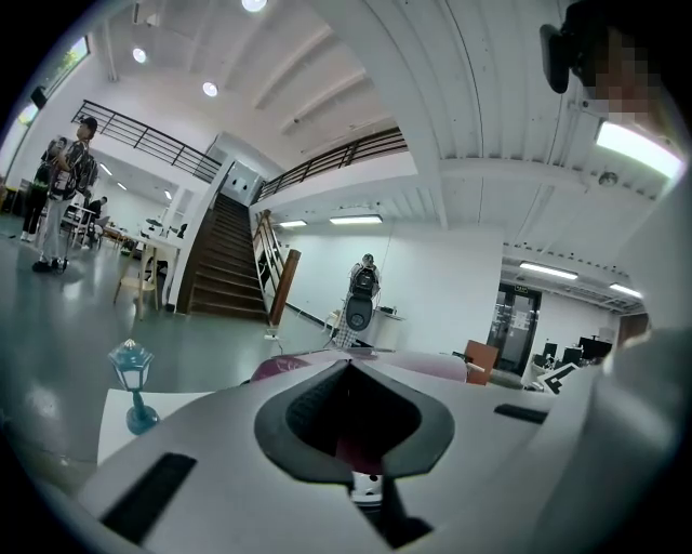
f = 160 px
<question>The spot at pixel (301, 234) from the spot at pixel (371, 146), distance, in meters? Tell me briefly.</question>
<answer>Around 3.17 m, point to point.</answer>
<question>how far away is the spot at pixel (491, 307) from the camera in this shot
In meters, please. Tell me briefly.</question>
<answer>Looks like 1.86 m.</answer>
<question>Where along the depth axis is the spot at pixel (371, 146), counting from the camera, in meters? Tell me briefly.</question>
<answer>I'd estimate 2.35 m.</answer>
<question>Depth estimate for the spot at pixel (265, 159), please. In meters, please. Tell me briefly.</question>
<answer>5.15 m, roughly.</answer>
<question>Is the spot at pixel (413, 328) at less than 1.6 m from the camera? True or false?</question>
<answer>false</answer>
<question>From where this photo was taken, how far away is the spot at pixel (207, 356), in meters? Tell me briefly.</question>
<answer>It's about 1.09 m away.</answer>
<question>camera to the spot at pixel (382, 227) distance pls
In meters, please. Tell me briefly.</question>
<answer>Close to 3.22 m.</answer>
<question>Depth of the spot at pixel (301, 234) from the viewer, in meters? Tell me briefly.</question>
<answer>4.79 m from the camera.</answer>
